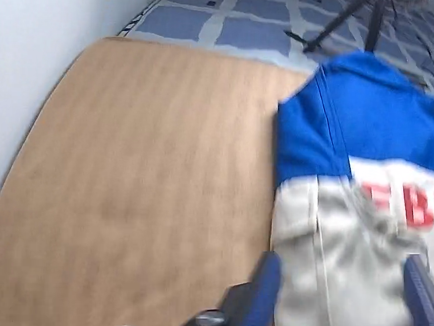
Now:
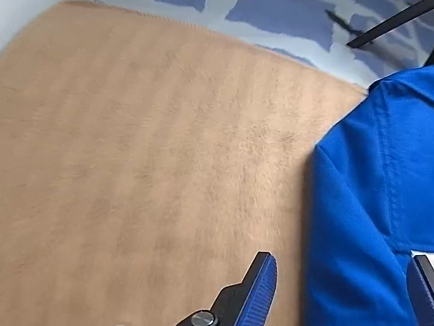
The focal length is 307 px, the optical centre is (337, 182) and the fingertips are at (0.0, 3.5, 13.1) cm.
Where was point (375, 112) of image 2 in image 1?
[318, 84]
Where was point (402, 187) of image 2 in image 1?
[342, 130]
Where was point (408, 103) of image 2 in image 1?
[343, 77]
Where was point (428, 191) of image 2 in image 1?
[364, 132]
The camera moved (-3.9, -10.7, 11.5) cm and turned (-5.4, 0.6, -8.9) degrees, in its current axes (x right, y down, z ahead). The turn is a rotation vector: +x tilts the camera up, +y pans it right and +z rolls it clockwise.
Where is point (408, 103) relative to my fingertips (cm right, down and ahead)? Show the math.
Match in image 1: (343, 77)
Lens distortion: too large to triangulate
Depth: about 27.8 cm
Right of the camera: about 6.7 cm
Down from the camera: about -7.4 cm
From the fingertips = (right, down, depth) - fingertips = (6.7, -7.4, 27.8) - (0.0, 3.5, 13.1) = (6.7, -10.9, 14.7) cm
Between the fingers? no
